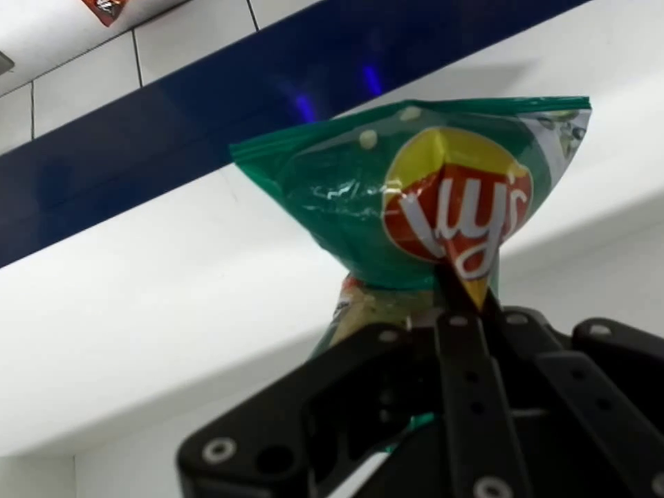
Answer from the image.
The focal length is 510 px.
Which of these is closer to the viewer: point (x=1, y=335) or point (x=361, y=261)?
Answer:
point (x=361, y=261)
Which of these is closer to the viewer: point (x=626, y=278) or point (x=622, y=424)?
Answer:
point (x=622, y=424)
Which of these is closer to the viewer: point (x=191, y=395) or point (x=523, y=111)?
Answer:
point (x=523, y=111)
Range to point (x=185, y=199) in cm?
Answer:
24.8 cm
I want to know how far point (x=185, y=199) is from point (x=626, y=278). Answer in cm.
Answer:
42.8 cm
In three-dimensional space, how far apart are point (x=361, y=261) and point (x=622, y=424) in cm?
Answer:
8.3 cm
